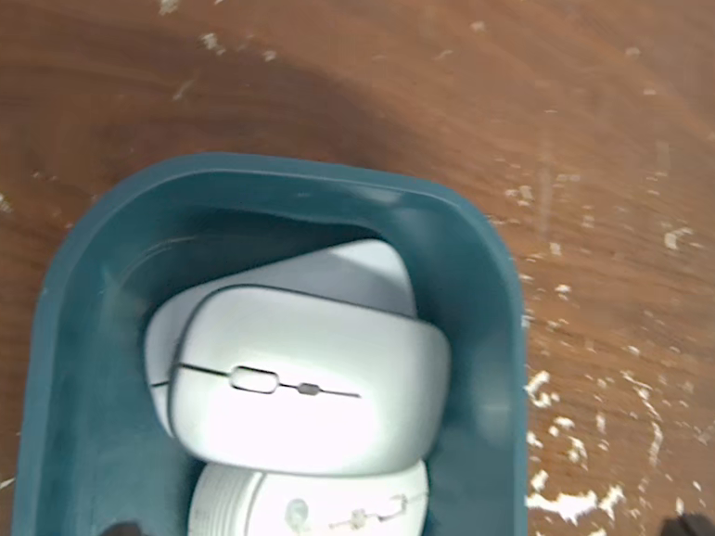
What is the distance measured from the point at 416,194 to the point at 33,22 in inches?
5.83

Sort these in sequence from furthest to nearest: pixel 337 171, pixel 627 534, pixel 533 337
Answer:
pixel 627 534 > pixel 533 337 > pixel 337 171

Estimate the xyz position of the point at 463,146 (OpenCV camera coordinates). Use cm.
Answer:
(5.3, -5.7, 30.4)

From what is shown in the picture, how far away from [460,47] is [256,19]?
0.105 meters

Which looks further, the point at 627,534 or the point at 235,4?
the point at 627,534

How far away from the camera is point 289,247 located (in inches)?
10.24

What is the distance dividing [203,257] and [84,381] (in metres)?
0.056

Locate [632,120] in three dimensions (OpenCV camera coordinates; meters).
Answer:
(0.166, -0.084, 0.359)

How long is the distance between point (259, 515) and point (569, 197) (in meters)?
0.218

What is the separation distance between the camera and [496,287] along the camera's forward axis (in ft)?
0.788

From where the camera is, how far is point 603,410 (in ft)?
1.128

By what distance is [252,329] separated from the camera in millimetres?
221

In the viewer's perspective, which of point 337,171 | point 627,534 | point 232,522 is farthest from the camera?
point 627,534

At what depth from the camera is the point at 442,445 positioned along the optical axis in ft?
0.885

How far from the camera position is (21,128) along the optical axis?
0.725 feet

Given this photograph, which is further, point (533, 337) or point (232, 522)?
point (533, 337)

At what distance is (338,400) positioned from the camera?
0.222 metres

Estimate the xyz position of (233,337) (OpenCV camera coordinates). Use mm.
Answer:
(-42, 21, 220)

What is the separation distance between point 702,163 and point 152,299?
341 millimetres

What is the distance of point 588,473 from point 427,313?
138 mm

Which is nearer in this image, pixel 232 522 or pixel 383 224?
pixel 232 522

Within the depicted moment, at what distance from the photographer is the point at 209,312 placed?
221mm

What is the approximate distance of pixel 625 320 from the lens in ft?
1.157
